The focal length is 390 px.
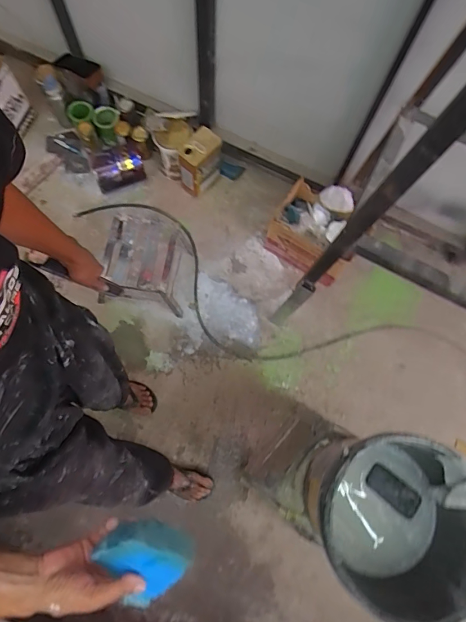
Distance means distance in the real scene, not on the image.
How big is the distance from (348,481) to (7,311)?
2.580 feet

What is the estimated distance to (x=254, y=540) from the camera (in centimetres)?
133.9

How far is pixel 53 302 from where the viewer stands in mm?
548

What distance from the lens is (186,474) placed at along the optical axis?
1.324m

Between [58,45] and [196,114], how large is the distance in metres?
0.580

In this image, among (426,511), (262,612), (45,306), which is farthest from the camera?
(262,612)

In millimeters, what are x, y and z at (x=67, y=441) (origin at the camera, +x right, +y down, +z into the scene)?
(-278, 220, 654)

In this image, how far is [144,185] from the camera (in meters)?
1.636

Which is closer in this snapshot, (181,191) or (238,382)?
(238,382)

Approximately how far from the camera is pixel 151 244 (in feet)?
4.478

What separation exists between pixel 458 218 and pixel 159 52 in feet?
3.823

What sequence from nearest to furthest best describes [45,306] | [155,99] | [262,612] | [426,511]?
1. [45,306]
2. [426,511]
3. [262,612]
4. [155,99]

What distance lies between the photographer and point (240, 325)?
5.035 feet

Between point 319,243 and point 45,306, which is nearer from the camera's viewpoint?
point 45,306

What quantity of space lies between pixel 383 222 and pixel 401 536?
114.8cm

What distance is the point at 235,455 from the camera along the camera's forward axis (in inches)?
55.36

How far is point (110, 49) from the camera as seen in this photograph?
4.496ft

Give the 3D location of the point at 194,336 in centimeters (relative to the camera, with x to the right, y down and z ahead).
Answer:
(-15.0, 10.0, 151.8)

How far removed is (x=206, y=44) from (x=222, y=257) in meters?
0.726

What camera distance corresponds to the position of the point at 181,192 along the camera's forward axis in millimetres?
1648

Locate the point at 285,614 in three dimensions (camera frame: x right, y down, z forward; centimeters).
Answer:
(17.3, 100.6, 129.3)

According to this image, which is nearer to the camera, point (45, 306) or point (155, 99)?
point (45, 306)

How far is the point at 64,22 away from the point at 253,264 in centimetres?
108.0
